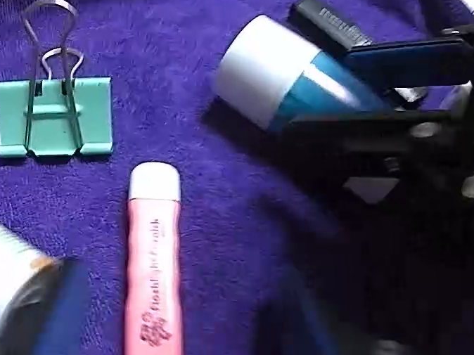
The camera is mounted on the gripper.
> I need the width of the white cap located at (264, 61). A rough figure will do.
26 mm
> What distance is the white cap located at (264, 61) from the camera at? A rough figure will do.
144 mm
